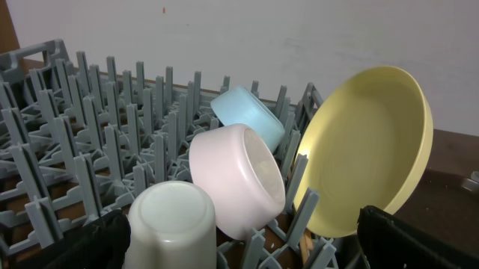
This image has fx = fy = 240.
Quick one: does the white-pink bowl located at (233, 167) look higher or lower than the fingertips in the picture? higher
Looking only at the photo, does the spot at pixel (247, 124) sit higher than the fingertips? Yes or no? yes
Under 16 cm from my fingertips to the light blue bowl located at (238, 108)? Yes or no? no
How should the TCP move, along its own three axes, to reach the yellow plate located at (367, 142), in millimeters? right by 134 / down by 48 / forward by 157
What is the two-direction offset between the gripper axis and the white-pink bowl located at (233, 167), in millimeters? left by 6 / down by 44
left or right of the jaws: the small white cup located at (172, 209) left
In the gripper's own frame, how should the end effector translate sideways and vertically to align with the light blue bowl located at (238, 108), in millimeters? left by 3 / down by 34
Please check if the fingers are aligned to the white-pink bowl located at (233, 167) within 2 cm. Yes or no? no
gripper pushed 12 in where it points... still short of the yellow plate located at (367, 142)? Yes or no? no
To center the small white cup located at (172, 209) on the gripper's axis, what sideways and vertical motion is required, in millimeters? left by 47 / down by 47
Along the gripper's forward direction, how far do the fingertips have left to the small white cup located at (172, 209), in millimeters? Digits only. 56
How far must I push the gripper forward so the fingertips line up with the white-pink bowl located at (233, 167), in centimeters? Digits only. 10.4
